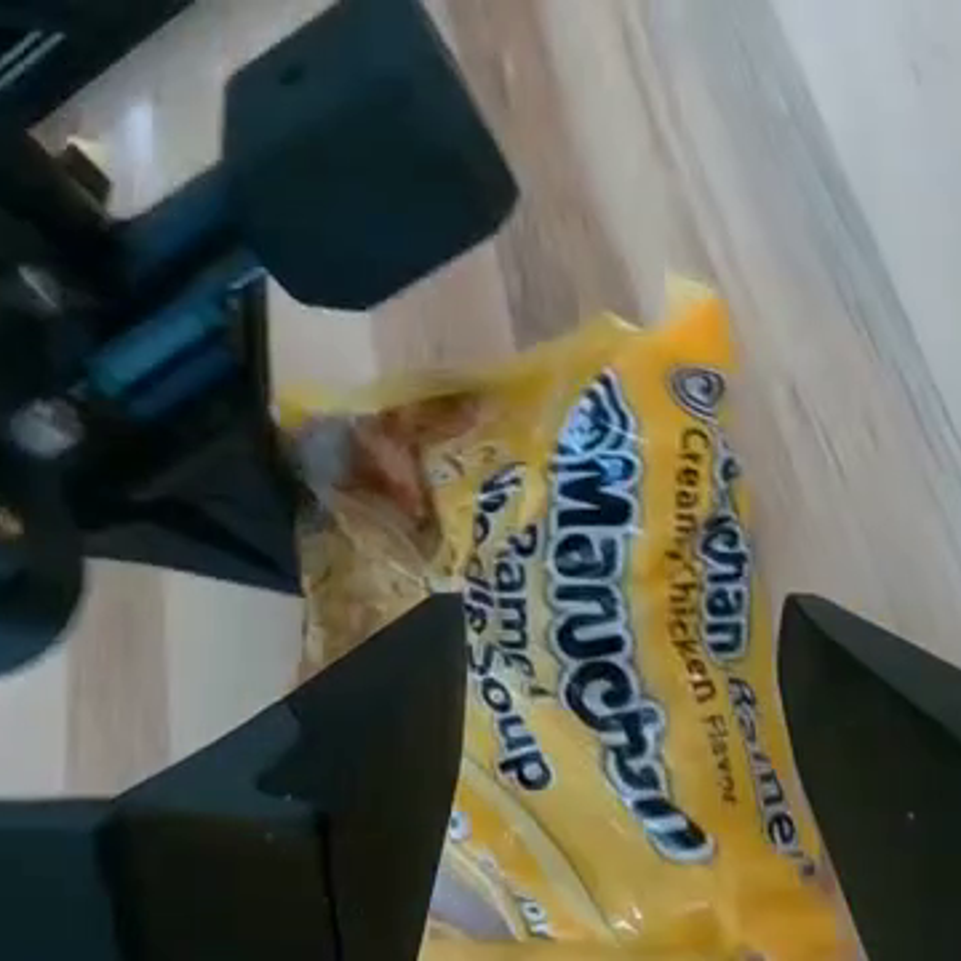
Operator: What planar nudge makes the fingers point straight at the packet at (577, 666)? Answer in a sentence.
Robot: Translate 0.006m to the left and 0.032m down.
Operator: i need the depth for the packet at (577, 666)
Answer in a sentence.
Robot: The packet at (577, 666) sits about 0.160m away.
